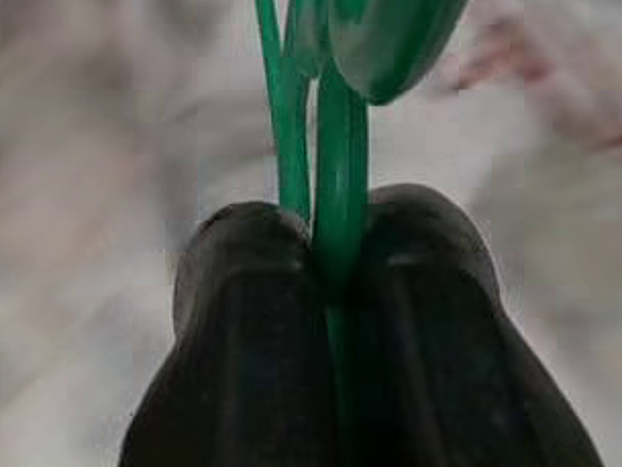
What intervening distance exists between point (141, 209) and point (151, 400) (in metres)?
0.81

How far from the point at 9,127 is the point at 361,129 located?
900 millimetres

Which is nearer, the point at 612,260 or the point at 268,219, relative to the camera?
the point at 268,219

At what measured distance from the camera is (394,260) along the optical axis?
0.245ft

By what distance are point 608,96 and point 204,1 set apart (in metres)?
0.48

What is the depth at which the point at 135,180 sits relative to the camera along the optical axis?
0.88 metres

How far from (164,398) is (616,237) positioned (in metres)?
0.85

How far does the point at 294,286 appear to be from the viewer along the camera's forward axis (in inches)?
2.84

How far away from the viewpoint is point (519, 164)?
88.3 centimetres

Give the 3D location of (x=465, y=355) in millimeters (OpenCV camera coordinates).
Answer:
(12, 9, 66)

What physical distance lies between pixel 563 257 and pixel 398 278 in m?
0.81

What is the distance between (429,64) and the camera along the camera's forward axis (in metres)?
0.07

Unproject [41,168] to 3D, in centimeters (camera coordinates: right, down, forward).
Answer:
(-29.2, -7.1, 88.4)

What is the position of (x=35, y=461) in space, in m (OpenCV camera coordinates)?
(-0.254, 0.210, 0.763)

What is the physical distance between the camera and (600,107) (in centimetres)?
91.0

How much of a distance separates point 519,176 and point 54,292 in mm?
492

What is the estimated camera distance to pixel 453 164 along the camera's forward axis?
2.902ft

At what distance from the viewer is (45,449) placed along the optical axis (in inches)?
30.17

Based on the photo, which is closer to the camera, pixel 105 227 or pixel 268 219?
pixel 268 219

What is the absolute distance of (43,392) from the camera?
30.92 inches
